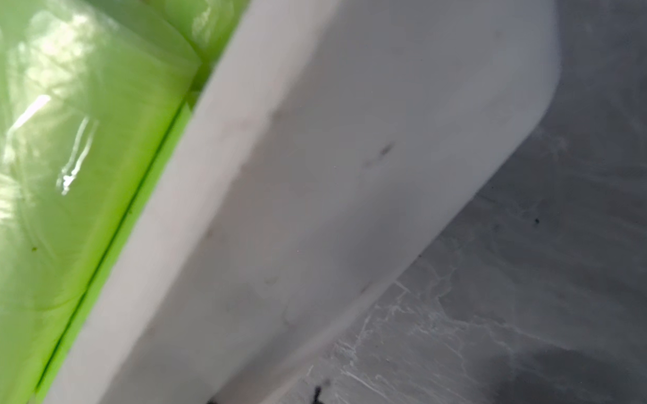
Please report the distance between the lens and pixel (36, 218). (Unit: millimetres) About 73 mm.
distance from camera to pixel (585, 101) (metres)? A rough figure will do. About 0.16 m.
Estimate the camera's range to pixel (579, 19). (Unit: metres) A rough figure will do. About 0.16 m.
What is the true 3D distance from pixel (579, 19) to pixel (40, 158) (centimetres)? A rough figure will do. About 20 cm.
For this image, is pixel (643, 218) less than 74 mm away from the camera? No.
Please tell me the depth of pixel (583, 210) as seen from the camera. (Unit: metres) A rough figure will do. About 0.15 m.
